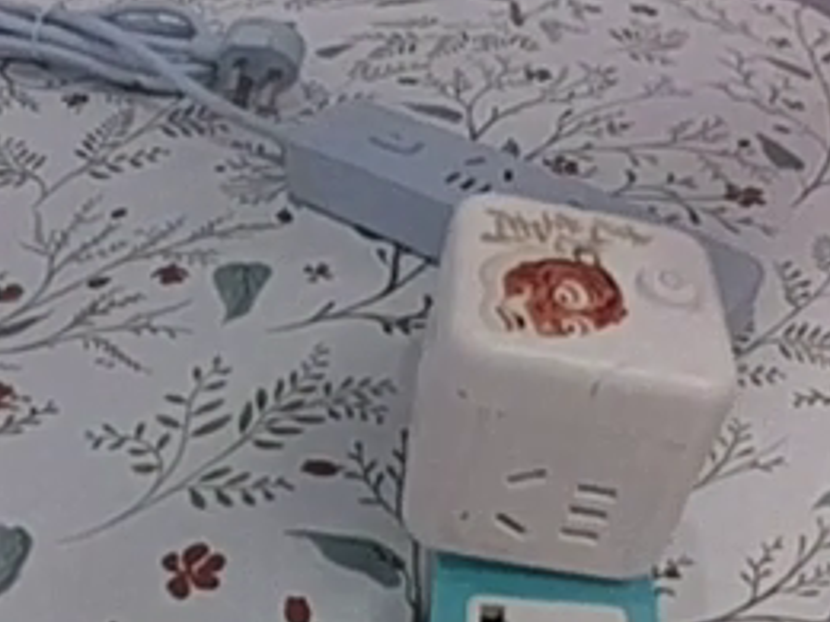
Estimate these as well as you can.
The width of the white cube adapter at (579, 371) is 58 millimeters.
